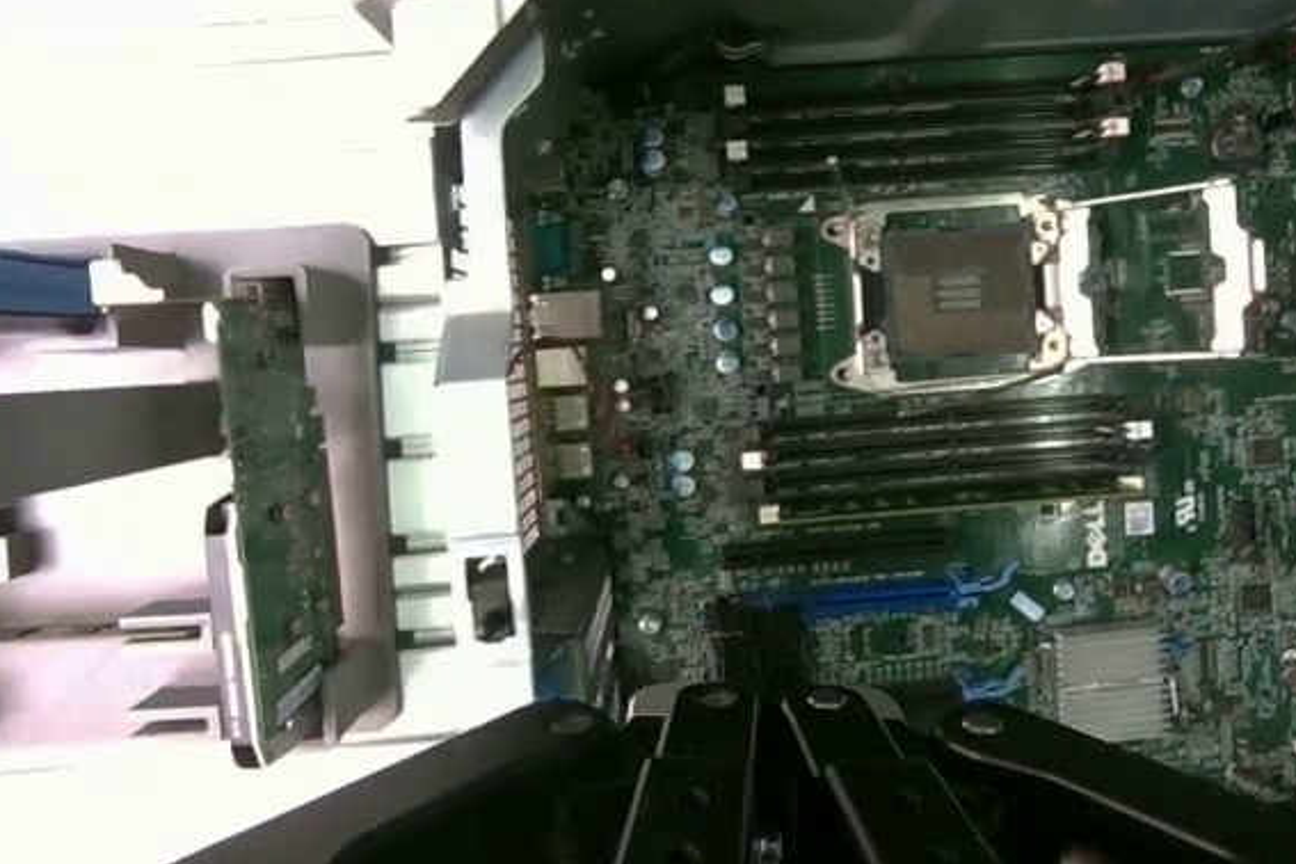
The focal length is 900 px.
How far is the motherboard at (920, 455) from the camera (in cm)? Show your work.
Real size ≈ 25.1 cm
Opposite edges: (908, 64), (928, 704)
Size in the image = √((928 - 908)² + (704 - 64)²) = 640 px
Depth = focal length · real size / size in the image = 900 · 25.1 / 640 = 35.3 cm
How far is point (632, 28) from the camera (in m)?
0.292
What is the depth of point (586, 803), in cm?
9.7
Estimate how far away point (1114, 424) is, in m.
0.351
